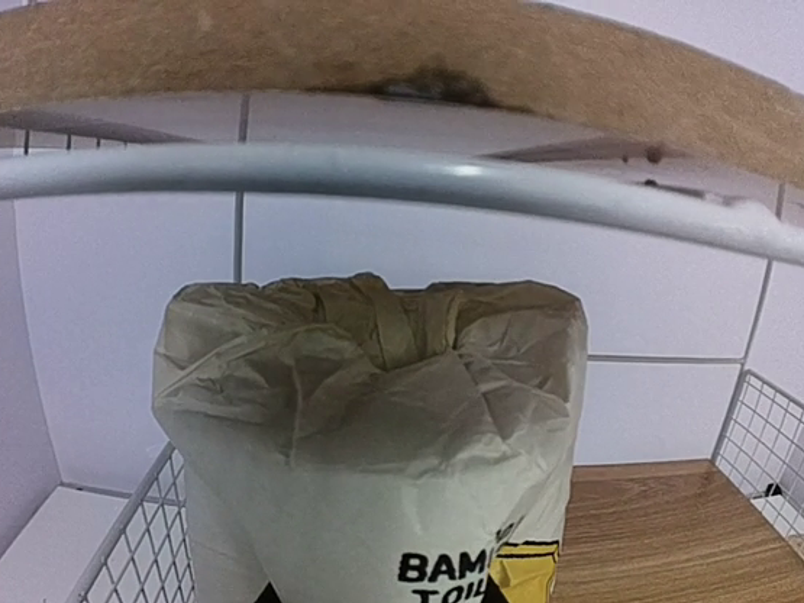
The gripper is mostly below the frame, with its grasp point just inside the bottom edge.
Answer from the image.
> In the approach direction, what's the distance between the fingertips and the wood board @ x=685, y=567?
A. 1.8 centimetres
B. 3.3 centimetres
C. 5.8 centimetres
C.
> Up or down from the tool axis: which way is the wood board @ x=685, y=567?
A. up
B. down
B.
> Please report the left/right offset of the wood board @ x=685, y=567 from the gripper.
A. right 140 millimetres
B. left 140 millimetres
A.
